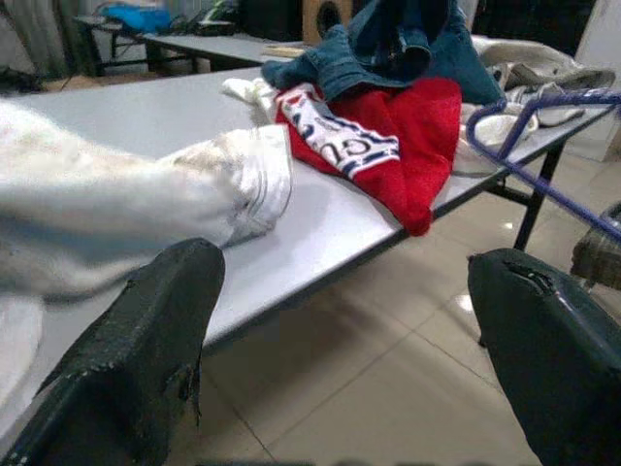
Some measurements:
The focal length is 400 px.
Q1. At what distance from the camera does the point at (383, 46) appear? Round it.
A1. About 20 in

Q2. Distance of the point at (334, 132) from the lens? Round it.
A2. About 19 in

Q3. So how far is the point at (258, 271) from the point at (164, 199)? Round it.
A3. About 4 in

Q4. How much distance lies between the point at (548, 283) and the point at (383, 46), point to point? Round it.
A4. About 19 in

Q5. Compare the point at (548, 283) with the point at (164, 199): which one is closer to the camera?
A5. The point at (548, 283)

